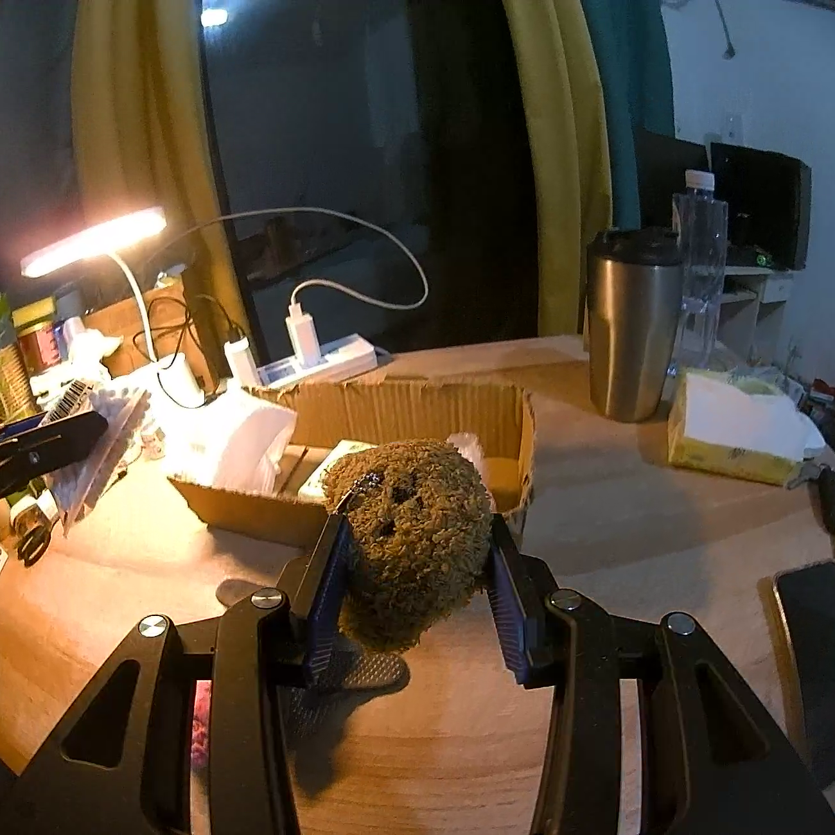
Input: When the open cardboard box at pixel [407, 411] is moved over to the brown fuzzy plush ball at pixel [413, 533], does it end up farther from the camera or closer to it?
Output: closer
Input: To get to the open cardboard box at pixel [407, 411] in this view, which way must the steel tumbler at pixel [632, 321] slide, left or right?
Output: left
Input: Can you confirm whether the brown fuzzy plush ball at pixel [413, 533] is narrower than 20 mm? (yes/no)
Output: no
